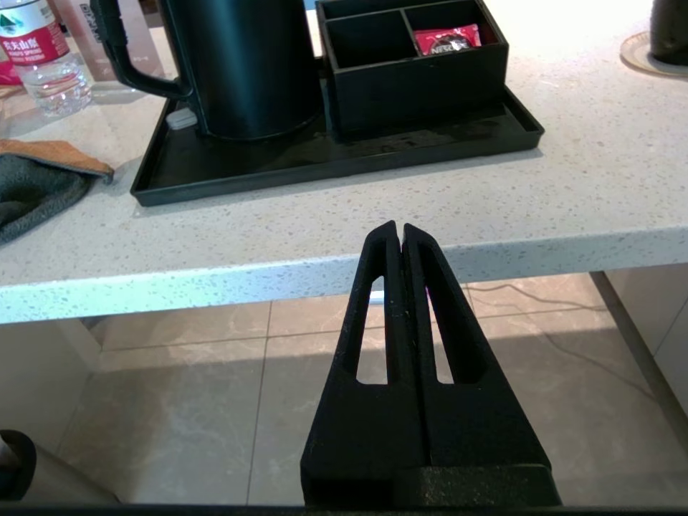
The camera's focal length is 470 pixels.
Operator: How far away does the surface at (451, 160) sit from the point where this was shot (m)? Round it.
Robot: Its depth is about 0.41 metres.
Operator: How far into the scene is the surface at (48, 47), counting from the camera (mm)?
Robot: I'd estimate 521 millimetres.
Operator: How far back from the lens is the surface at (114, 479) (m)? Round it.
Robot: Estimated at 1.14 metres.
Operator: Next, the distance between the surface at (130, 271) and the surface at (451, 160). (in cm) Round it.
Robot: It's about 28 centimetres.
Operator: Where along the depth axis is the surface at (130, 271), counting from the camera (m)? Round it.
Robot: About 0.35 metres.
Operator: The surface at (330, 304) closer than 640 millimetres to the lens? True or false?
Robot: false
